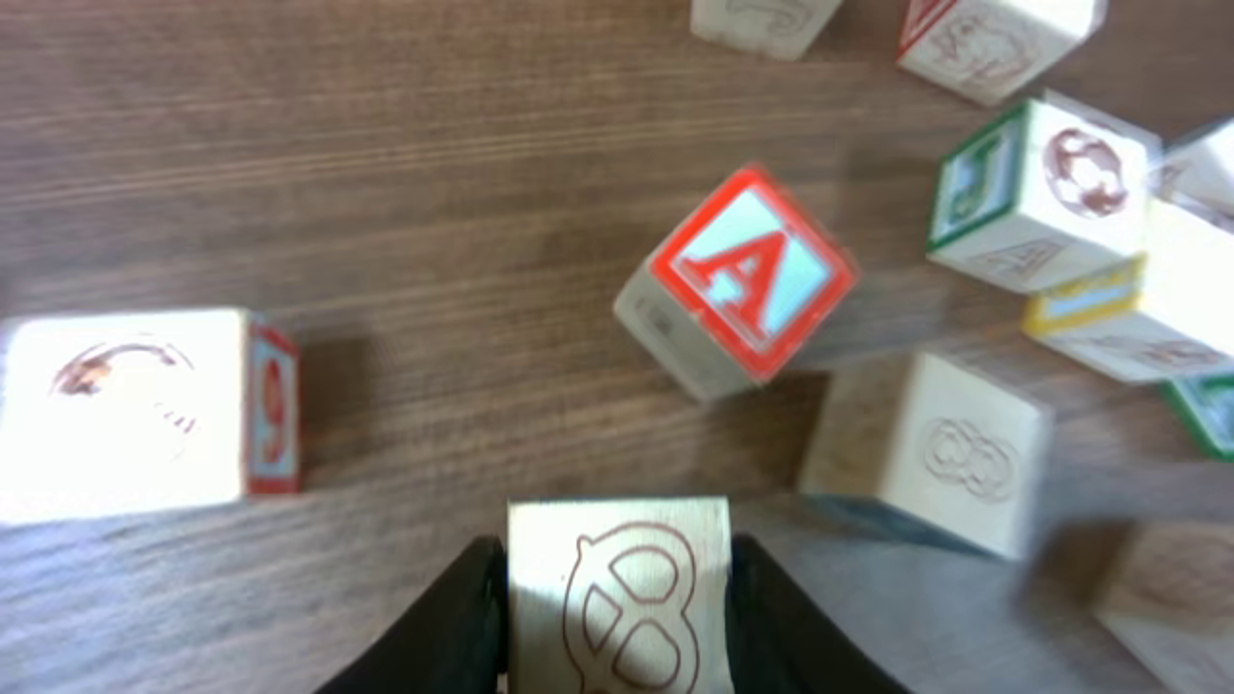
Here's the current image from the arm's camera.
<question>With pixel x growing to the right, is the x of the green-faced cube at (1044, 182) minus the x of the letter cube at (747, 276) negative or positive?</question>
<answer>positive</answer>
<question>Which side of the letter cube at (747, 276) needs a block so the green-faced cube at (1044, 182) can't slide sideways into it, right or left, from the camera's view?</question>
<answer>right</answer>
